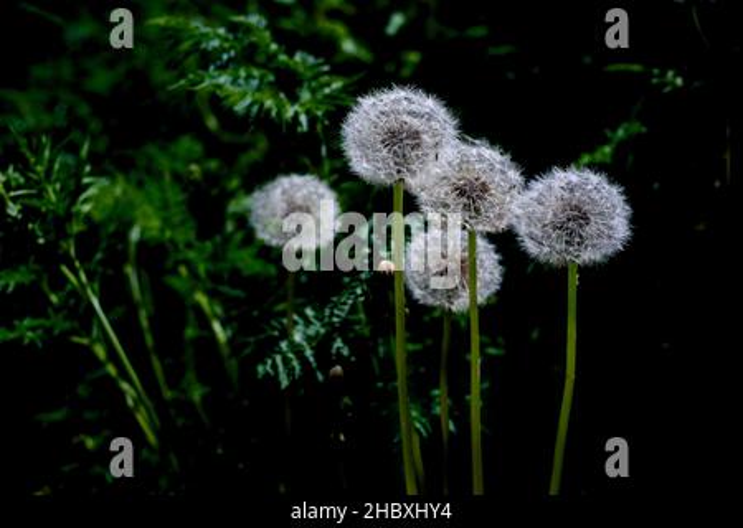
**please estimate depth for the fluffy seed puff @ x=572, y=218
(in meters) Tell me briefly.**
The fluffy seed puff @ x=572, y=218 sits 0.433 m from the camera.

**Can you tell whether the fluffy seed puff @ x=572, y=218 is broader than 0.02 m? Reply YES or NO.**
YES

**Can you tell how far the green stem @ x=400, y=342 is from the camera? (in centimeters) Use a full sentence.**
The estimated depth of the green stem @ x=400, y=342 from the camera is 42.8 cm.

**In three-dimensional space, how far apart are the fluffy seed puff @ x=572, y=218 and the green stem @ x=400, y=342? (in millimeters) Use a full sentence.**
Measured point to point, the fluffy seed puff @ x=572, y=218 and the green stem @ x=400, y=342 are 83 mm apart.

